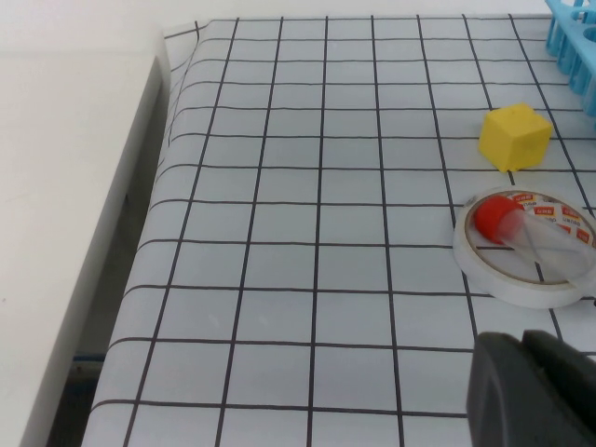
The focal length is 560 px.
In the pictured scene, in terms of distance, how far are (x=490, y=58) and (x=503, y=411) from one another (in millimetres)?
559

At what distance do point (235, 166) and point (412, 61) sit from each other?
0.762 ft

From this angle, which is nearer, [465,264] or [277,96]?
[465,264]

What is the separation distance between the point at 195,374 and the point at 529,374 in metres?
0.276

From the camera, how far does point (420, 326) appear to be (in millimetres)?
359

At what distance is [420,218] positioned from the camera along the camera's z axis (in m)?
0.426

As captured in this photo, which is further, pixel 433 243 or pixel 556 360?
pixel 433 243

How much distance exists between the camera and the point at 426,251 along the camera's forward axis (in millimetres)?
402

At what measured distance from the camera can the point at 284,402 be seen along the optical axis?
0.327 metres

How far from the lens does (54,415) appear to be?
1.292 feet

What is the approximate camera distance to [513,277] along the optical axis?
0.362 meters

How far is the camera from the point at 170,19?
2.241 feet

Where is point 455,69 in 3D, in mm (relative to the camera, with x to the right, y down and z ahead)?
(156, -160, 570)

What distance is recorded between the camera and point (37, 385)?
0.387m

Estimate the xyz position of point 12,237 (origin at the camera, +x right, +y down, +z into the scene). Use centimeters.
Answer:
(-24.6, 0.7, 48.9)

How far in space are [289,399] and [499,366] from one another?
24.7 cm

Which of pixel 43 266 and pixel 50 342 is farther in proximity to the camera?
pixel 43 266
